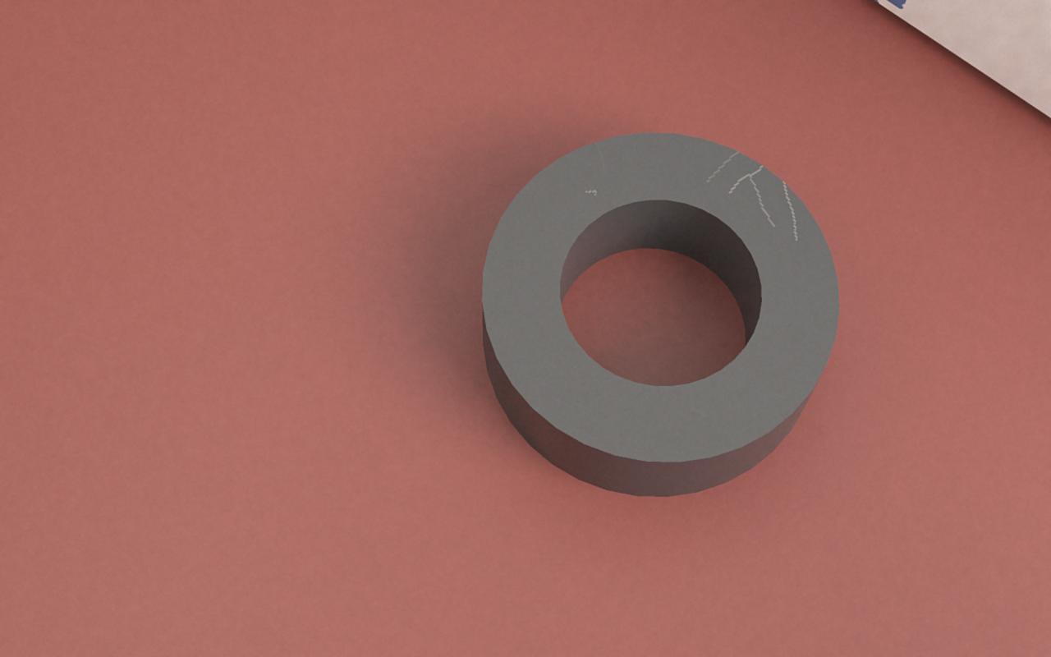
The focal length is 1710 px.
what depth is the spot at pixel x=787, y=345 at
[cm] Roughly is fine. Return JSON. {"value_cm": 27}
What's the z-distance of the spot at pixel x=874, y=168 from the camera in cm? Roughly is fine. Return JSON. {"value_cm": 30}
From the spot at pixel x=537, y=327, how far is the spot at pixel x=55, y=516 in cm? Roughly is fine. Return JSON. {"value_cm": 8}
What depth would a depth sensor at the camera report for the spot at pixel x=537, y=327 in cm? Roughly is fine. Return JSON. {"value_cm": 27}
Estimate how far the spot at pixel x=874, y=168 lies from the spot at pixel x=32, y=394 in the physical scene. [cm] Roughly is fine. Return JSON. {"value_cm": 15}
